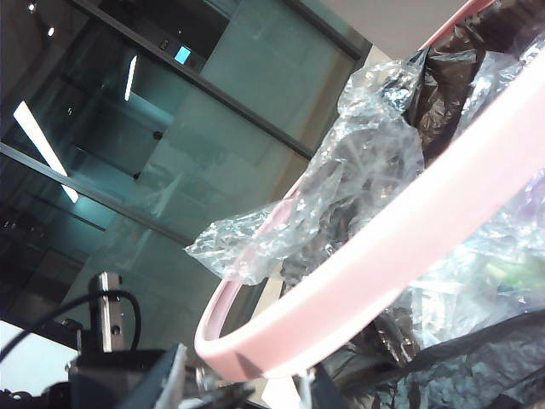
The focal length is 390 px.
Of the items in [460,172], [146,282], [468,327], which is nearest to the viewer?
[460,172]

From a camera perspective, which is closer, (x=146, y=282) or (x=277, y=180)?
(x=146, y=282)

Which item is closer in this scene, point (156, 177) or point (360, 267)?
point (360, 267)

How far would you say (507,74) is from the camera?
0.551ft

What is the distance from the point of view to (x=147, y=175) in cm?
270.8

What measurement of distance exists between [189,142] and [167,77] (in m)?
0.529

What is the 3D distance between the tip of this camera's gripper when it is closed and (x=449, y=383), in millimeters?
85

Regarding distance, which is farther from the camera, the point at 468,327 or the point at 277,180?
the point at 277,180

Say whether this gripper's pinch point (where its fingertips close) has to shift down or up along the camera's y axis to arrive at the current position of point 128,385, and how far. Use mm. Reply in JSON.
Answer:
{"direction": "down", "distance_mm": 48}

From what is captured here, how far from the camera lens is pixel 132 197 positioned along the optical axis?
2.659m

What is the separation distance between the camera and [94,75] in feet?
9.379

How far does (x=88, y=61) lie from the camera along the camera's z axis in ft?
9.355

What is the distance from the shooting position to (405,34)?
713 millimetres

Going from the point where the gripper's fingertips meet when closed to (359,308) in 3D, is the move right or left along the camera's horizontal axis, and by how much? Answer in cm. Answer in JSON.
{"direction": "right", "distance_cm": 2.8}

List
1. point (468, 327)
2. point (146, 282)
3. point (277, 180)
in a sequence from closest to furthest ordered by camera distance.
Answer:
point (468, 327) < point (146, 282) < point (277, 180)

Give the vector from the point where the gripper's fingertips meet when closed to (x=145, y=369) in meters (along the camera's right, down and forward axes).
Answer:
(-0.062, 0.052, 0.113)

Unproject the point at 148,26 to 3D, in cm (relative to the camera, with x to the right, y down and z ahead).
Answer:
(-95.3, -130.6, 288.2)

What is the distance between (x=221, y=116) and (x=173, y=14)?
86.7 cm

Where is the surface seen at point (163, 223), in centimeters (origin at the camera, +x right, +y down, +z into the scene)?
(-79.1, 14.2, 270.3)

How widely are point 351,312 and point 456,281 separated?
4.20 inches

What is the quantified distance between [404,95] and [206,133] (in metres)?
2.811

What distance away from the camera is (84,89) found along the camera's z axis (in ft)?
9.303

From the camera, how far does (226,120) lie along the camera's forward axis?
293.1cm

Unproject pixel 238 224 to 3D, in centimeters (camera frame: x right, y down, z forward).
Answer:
(-2.0, 1.1, 19.7)

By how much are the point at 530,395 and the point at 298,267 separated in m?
0.146

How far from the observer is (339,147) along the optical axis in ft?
0.509

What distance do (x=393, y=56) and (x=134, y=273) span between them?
2320mm
